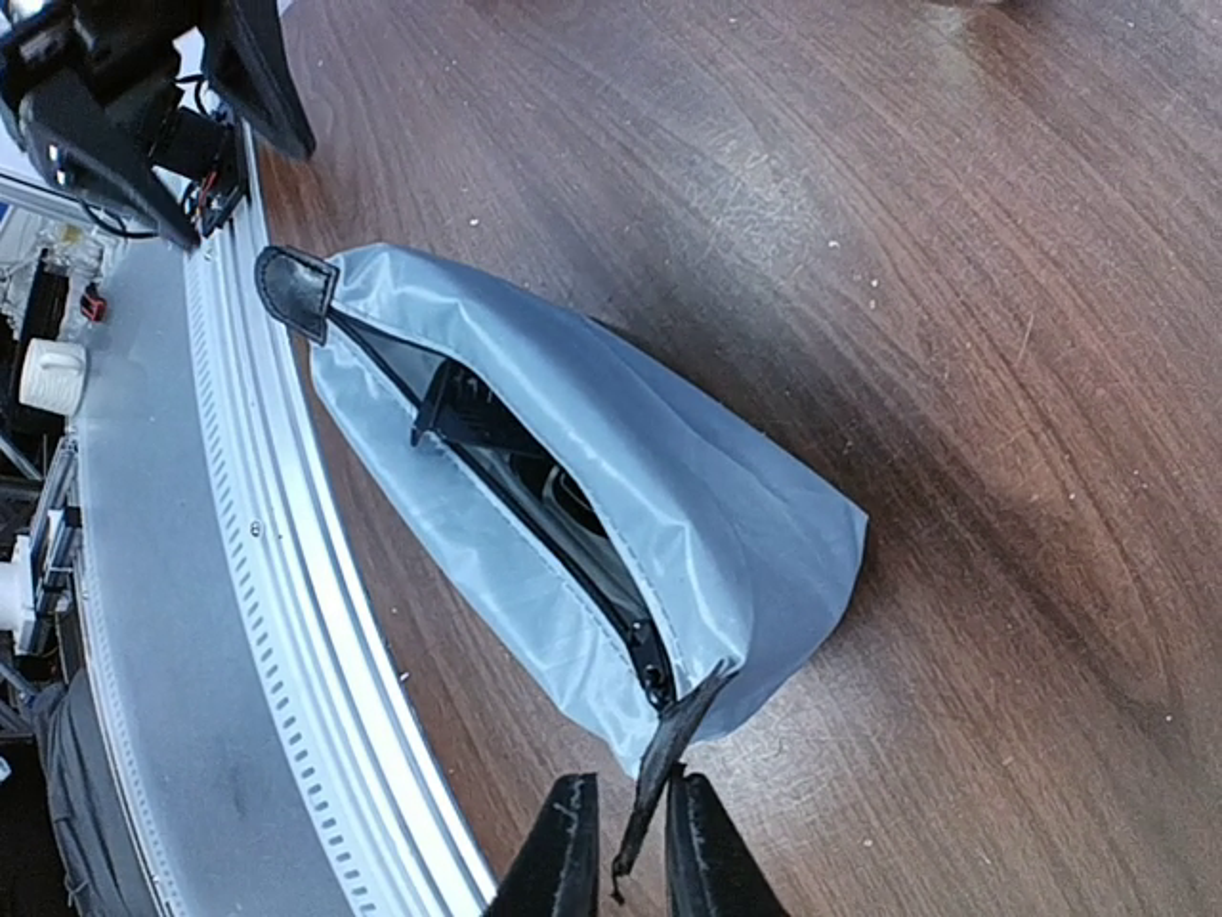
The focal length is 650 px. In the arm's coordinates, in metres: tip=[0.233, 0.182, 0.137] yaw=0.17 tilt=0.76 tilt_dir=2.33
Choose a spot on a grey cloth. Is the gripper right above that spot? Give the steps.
Grey cloth: pixel (736, 543)
Where the gripper would land: (808, 678)
Error right in the image ≈ 0.004 m
Error up in the image ≈ 0.043 m
Image right, in the arm's axes = (cos(yaw), sin(yaw)) = (cos(0.17), sin(0.17)) = (0.986, 0.169)
Image up, in the arm's axes = (-sin(yaw), cos(yaw)) = (-0.169, 0.986)
Move = error right · image right + error up · image up = 0.004 · (0.986, 0.169) + 0.043 · (-0.169, 0.986) = (-0.003, 0.043) m
Goal = tip + move = (0.233, 0.182) + (-0.003, 0.043) = (0.230, 0.225) m
Length of the move = √((-0.003)² + 0.043²) = 0.043 m
Lined up (within 0.02 m)? 0.043 ≥ 0.02, so no
